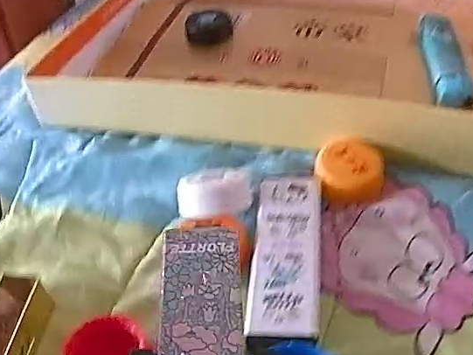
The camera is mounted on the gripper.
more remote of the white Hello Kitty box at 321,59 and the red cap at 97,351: The white Hello Kitty box.
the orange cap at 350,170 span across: 3.0 centimetres.
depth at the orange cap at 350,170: 22.0 centimetres.
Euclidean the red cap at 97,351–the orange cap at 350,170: 12.6 centimetres.
